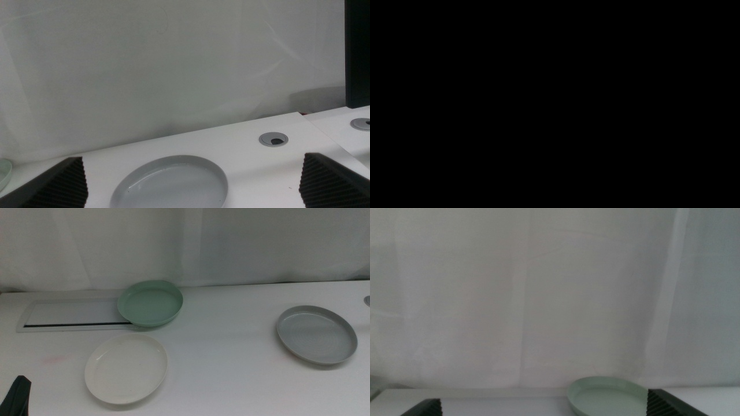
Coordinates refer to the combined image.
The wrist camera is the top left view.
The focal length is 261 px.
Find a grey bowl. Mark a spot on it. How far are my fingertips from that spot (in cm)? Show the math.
Where the fingertips would meet: at (197, 175), depth ~ 11.9 cm
Grey bowl: at (171, 182), depth ~ 45.7 cm
Ahead = object depth - fingertip depth = 45.7 - 11.9 = 33.8 cm
Right of the fingertips ~ -2.5 cm
Down from the fingertips ~ 10.2 cm
Straight-line distance = sqrt(ahead**2 + right**2 + down**2) = sqrt(33.8**2 + (-2.5)**2 + 10.2**2) = 35.4 cm
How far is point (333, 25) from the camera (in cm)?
62.2
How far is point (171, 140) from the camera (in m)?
0.600
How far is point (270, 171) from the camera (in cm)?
44.5
